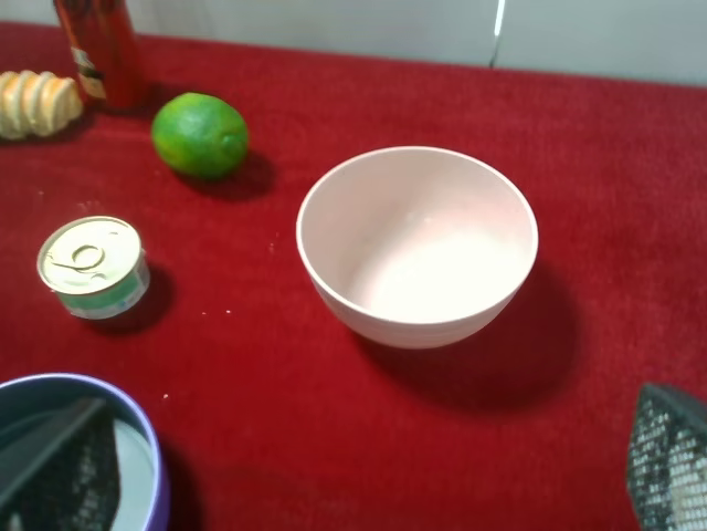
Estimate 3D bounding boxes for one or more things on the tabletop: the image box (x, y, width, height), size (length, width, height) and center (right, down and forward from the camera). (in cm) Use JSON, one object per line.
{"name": "small tin can", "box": [38, 216, 112, 104], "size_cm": [6.7, 6.2, 3.7], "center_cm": [-17.4, 0.4, 46.3]}
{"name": "white bowl", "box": [296, 146, 242, 202], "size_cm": [14.4, 14.3, 7.2], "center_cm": [4.0, -0.1, 44.0]}

